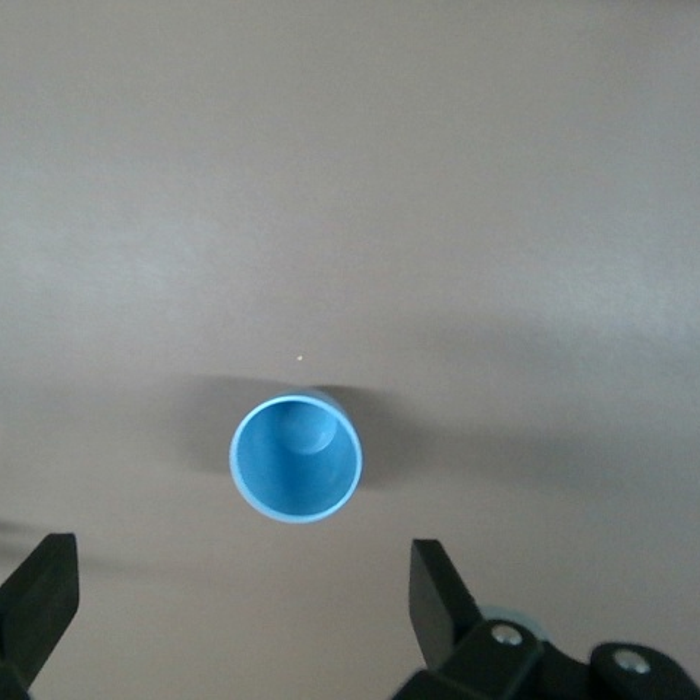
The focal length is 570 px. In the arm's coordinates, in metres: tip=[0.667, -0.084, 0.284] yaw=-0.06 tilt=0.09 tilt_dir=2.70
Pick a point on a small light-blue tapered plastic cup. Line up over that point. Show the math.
Small light-blue tapered plastic cup: at (296, 452)
Spot straight below the gripper: (298, 416)
Gap right in the picture ≈ -0.002 m
Gap up in the picture ≈ -0.029 m
Picture right, in the arm's axes = (cos(yaw), sin(yaw)) = (cos(-0.06), sin(-0.06)) = (0.998, -0.060)
Picture up, in the arm's axes = (-sin(yaw), cos(yaw)) = (0.060, 0.998)
Move = gap right · picture right + gap up · picture up = -0.002 · (0.998, -0.060) + (-0.029) · (0.060, 0.998) = (-0.004, -0.029) m
Goal = tip + move = (0.667, -0.084) + (-0.004, -0.029) = (0.663, -0.113) m
Length of the move = √((-0.004)² + (-0.029)²) = 0.029 m
Already lined up (within 0.02 m)? 0.029 ≥ 0.02, so no
